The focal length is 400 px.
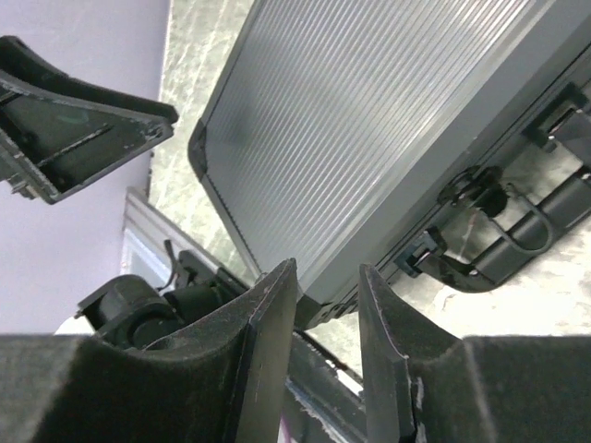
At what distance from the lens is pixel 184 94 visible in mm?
574

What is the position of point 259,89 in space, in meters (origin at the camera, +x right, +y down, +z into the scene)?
(-0.027, -0.099, 0.304)

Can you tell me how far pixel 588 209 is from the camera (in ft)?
0.730

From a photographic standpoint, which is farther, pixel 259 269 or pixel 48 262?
pixel 48 262

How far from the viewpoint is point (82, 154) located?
271 millimetres

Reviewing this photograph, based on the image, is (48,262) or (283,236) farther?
(48,262)

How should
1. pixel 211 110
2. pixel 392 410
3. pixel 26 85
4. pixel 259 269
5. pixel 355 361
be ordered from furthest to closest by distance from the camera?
pixel 355 361, pixel 211 110, pixel 259 269, pixel 26 85, pixel 392 410

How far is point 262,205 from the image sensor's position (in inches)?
12.26

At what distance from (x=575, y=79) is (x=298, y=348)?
0.356 meters

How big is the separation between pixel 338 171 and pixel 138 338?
11.59 inches

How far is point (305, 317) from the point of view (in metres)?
0.290

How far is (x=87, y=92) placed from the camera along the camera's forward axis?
314 mm

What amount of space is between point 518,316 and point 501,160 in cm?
11.7

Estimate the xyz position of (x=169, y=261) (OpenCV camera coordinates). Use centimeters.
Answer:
(-18.7, 6.0, 62.5)

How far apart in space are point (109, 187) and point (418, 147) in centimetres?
61.4

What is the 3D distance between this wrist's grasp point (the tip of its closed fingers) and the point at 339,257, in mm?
113

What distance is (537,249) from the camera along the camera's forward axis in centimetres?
23.7

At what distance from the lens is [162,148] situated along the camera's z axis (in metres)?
0.631

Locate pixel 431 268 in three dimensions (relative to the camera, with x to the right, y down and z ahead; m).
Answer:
(0.096, 0.033, 0.275)

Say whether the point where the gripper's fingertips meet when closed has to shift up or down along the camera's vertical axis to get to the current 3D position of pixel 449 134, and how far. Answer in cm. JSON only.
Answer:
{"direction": "up", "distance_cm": 6.3}

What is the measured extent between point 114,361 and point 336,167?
8.83 inches

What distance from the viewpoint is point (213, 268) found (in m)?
0.548

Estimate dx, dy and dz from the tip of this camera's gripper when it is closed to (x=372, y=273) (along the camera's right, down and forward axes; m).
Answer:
(0.014, -0.001, -0.022)

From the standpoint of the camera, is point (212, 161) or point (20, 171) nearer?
point (20, 171)

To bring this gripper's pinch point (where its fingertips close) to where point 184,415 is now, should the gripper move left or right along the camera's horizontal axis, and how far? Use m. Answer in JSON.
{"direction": "left", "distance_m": 0.026}

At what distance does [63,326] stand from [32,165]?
0.538 meters

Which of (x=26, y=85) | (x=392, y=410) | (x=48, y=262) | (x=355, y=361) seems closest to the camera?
(x=392, y=410)
